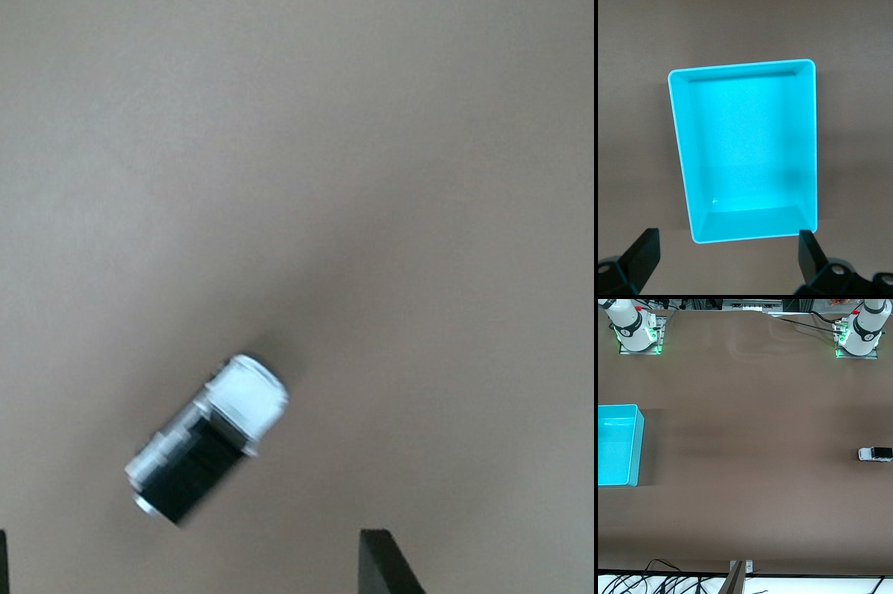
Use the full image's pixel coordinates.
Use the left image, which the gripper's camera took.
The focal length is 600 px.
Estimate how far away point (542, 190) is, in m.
0.461
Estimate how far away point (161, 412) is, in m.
0.450
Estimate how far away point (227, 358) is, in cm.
45.1
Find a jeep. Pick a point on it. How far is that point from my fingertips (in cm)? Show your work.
Where the fingertips would meet: pixel (184, 543), depth ≈ 16.4 cm
Jeep: pixel (207, 443), depth ≈ 41.1 cm
Forward = object depth − fingertip depth = 41.1 − 16.4 = 24.7 cm
Right of the fingertips ≈ 0.0 cm
Down from the fingertips ≈ 2.5 cm
Total distance = √(forward² + right² + down²) = √(24.7² + 0.0² + 2.5²) = 24.8 cm
